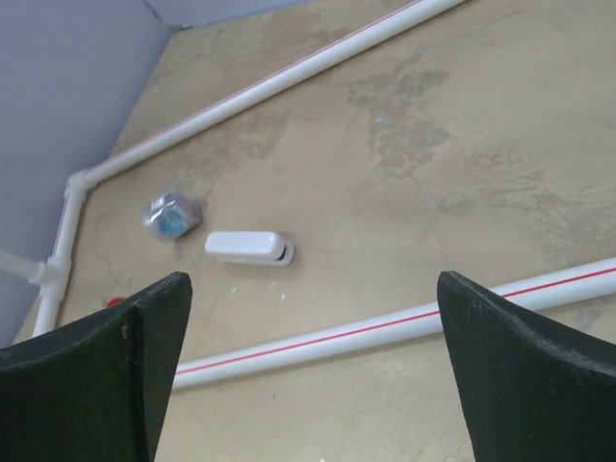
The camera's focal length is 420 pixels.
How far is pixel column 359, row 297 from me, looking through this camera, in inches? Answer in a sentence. Pixel column 359, row 297 sits 16.0 in from the camera.
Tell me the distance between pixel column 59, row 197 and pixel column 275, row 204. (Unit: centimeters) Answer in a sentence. The actual distance between pixel column 59, row 197 and pixel column 275, row 204 is close to 45.8 cm.
